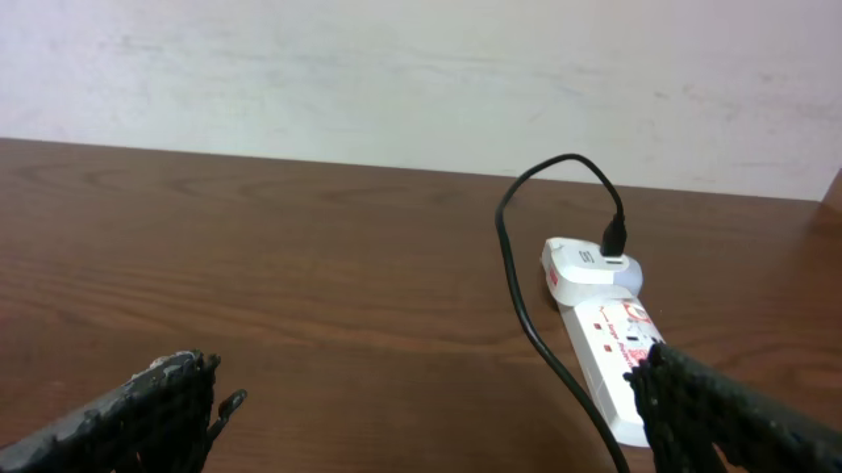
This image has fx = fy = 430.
Is the white adapter seen at (595, 283) positioned to the left or right of the gripper in this frame?
A) left
B) right
=> B)
Does the TCP fall short of the white adapter seen at (595, 283) after 4 in along its heading?
A) Yes
B) No
=> A)
